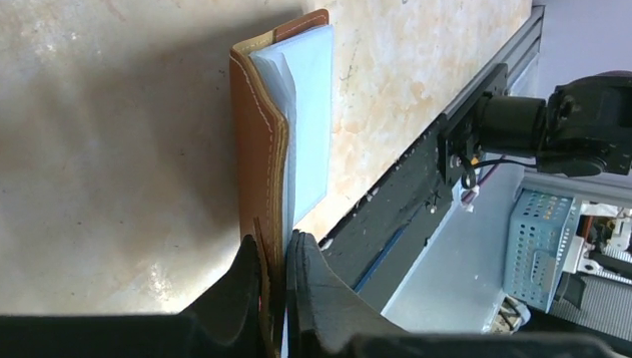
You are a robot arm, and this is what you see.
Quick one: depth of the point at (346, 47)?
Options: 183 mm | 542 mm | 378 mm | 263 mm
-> 263 mm
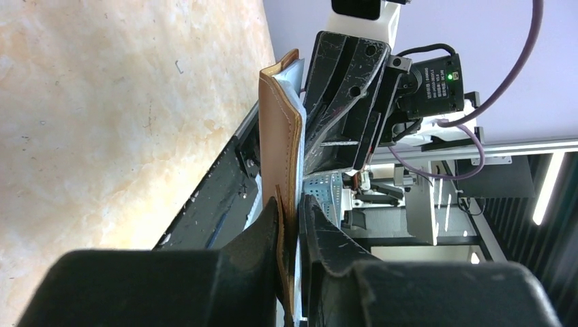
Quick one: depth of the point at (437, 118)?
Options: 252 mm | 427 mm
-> 427 mm
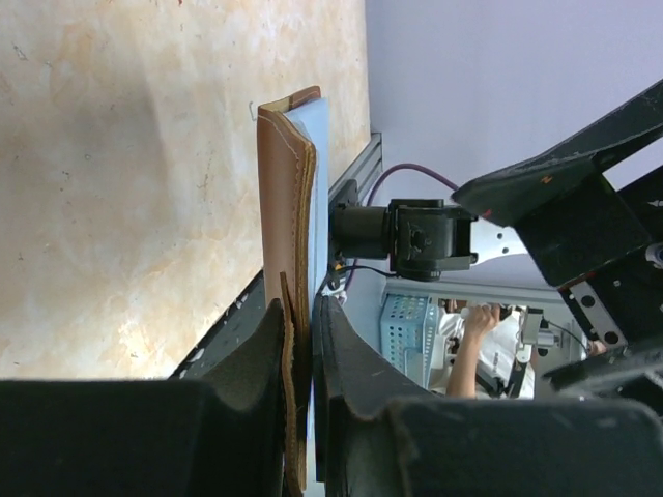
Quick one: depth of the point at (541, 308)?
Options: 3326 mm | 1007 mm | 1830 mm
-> 1007 mm
